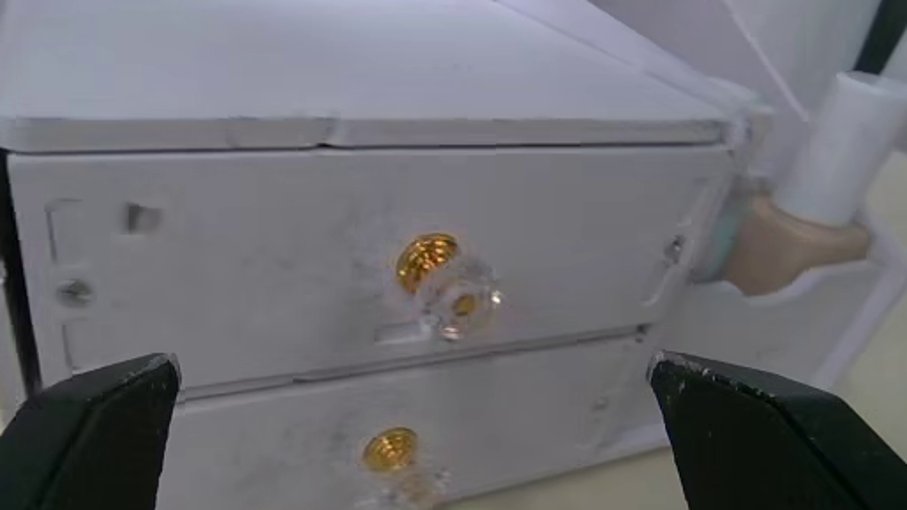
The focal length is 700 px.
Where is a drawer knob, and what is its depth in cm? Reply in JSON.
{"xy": [429, 263], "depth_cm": 14.1}
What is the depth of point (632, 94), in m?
0.159
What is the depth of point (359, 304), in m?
0.141
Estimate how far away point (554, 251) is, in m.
0.153
